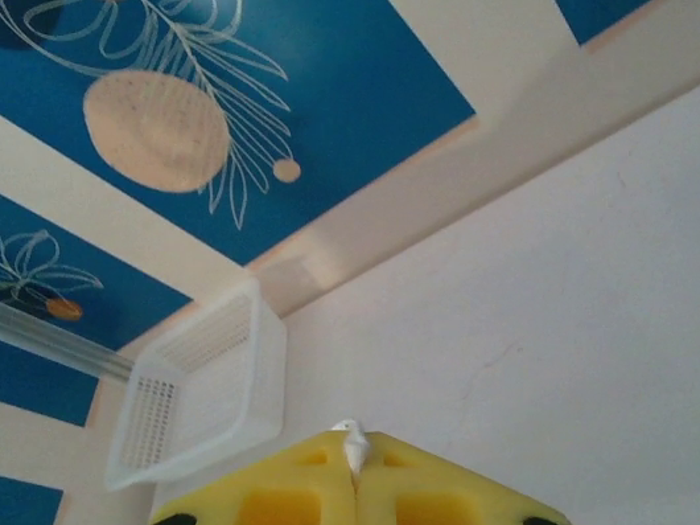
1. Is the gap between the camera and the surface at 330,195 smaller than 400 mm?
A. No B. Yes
A. No
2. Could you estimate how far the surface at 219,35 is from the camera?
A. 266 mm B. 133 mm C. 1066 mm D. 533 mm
D. 533 mm
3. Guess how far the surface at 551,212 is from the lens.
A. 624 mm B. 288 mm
A. 624 mm
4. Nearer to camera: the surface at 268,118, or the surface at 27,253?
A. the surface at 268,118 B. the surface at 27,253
A. the surface at 268,118
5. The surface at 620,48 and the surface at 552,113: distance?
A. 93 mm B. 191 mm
A. 93 mm
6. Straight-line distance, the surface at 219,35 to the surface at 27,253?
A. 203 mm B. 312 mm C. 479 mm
C. 479 mm
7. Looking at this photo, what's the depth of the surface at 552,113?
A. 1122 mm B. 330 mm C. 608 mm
C. 608 mm
